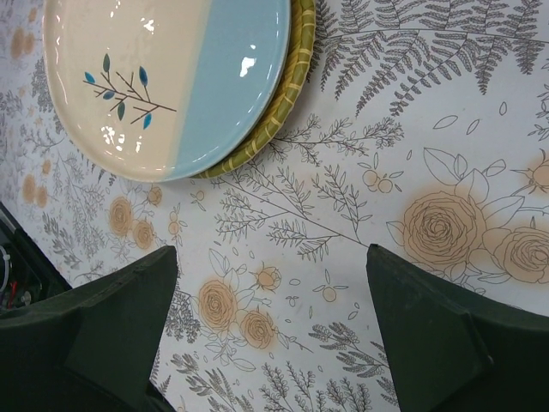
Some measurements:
The lateral shift required before the jaws line up with the cream-rimmed plate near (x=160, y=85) is 0.081 metres left.
Projected onto the approach axis, the distance from the fingertips to the cream-rimmed plate comes to 0.141 metres.
